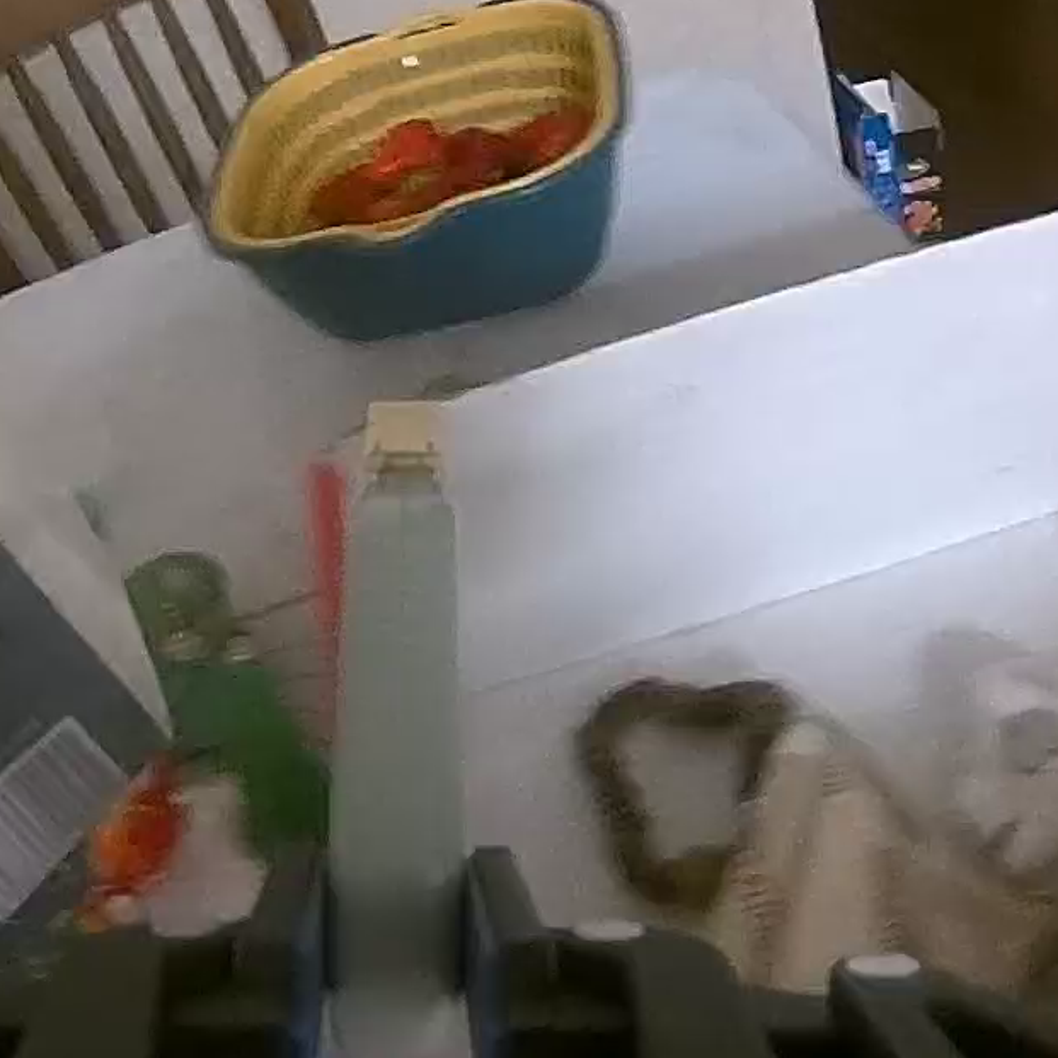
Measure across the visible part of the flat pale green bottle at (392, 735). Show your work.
Physical size ≈ 1.3 cm
Edge pixels: (336, 735), (460, 735)
Apparent size = 460 - 336 = 124 px
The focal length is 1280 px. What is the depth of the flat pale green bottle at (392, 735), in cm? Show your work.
Distance from the camera = focal length × physical size / apparent size = 1280 × 1.3 / 124 = 13.4 cm
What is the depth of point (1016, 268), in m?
0.295
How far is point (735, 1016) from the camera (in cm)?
8.2
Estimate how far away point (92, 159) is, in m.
1.281
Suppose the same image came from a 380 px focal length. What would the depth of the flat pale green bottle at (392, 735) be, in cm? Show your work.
Distance from the camera = focal length × physical size / apparent size = 380 × 1.3 / 124 = 4.0 cm
